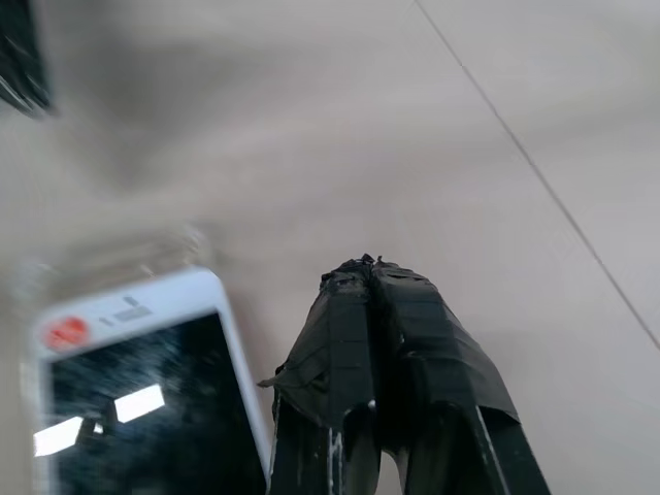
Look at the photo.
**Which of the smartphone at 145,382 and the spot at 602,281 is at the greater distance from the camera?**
spot at 602,281

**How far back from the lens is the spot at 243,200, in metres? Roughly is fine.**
0.15

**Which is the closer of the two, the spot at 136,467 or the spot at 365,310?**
spot at 365,310

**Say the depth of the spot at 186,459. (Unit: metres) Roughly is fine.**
0.10

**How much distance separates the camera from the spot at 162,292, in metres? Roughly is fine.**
0.12

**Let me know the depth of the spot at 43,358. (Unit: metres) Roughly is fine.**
0.11

